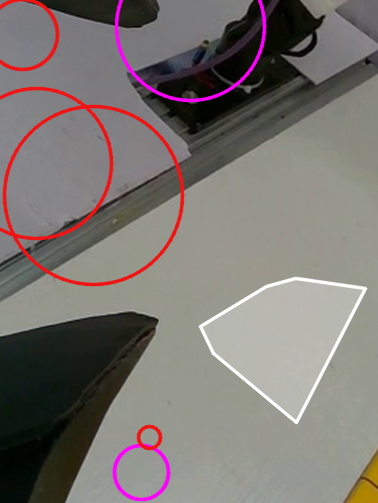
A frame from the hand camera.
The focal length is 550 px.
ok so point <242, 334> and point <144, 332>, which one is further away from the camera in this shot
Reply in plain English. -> Point <242, 334> is the farther one.
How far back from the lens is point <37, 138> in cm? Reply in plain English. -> The camera is 49.5 centimetres from point <37, 138>.
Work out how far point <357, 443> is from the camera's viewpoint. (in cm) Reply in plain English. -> Approximately 42.9 centimetres.
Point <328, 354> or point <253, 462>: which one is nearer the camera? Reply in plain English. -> Point <253, 462> is closest.
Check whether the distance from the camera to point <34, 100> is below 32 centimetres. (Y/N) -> N
